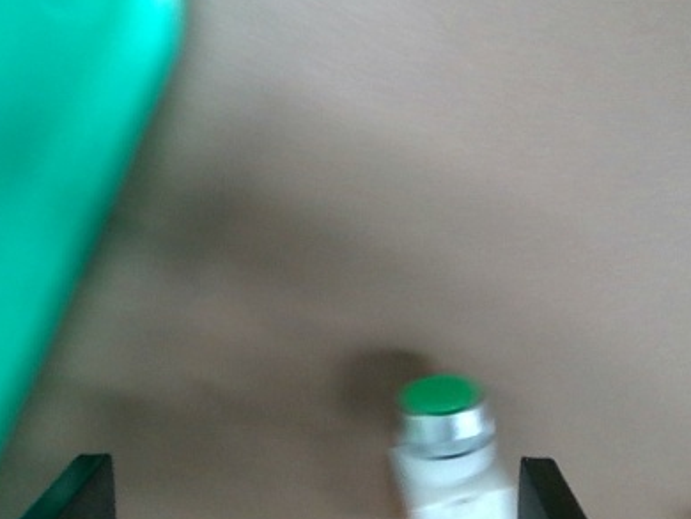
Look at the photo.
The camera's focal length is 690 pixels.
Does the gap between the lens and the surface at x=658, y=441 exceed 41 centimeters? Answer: No
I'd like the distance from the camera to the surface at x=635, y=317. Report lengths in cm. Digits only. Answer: 25
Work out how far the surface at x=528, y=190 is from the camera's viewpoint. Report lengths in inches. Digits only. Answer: 9
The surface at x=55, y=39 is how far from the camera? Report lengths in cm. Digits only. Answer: 20
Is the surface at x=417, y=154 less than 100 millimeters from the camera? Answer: No
